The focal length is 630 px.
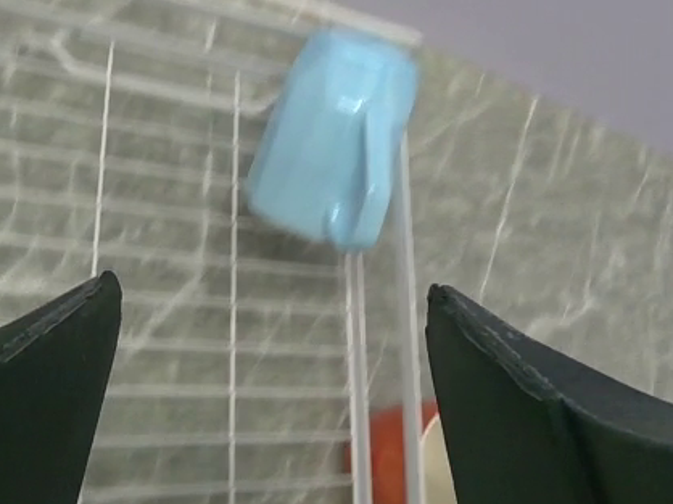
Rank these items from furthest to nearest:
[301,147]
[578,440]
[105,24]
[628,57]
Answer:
[628,57] → [105,24] → [301,147] → [578,440]

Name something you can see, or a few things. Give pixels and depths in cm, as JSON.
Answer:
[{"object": "blue mug", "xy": [337, 136], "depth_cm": 34.1}]

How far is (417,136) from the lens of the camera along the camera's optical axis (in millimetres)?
547

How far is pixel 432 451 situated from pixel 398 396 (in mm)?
98

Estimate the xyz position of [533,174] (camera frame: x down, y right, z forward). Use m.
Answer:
(-0.075, 0.188, 0.611)

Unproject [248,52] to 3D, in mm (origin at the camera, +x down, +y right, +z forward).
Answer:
(-155, -68, 478)

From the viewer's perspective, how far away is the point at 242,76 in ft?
1.545

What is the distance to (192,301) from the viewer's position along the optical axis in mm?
420

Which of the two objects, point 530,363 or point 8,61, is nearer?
point 530,363

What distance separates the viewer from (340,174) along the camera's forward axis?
0.349m

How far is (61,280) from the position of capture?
380mm

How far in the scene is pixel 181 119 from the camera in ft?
1.441

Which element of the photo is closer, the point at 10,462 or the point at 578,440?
the point at 578,440

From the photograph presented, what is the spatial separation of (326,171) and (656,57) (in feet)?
1.251

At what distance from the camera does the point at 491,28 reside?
1.806ft

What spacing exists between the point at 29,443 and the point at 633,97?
2.143ft

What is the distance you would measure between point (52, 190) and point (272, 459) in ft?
0.749

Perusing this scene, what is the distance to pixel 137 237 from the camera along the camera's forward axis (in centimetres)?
40.9
